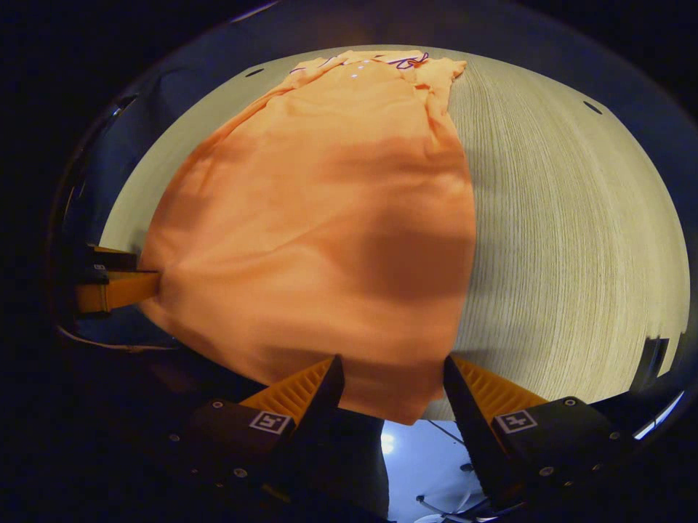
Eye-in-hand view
**Question:** Tell which is farther away: the surface at (464, 143) or the surface at (360, 407).
**Answer:** The surface at (464, 143)

**Question:** how far apart the surface at (435, 238) and the surface at (311, 266)
**Answer:** 3.1 in

**Question:** Camera-to-surface at (435, 238) range?
**Answer:** 5.4 in

**Question:** Let me check the distance from the surface at (532, 368) to the surface at (464, 143).
**Answer:** 8.4 in

**Question:** what is distance of the surface at (532, 368) to the camera
**Answer:** 4.0 in

**Question:** Range to the surface at (311, 266)?
**Answer:** 5.7 in

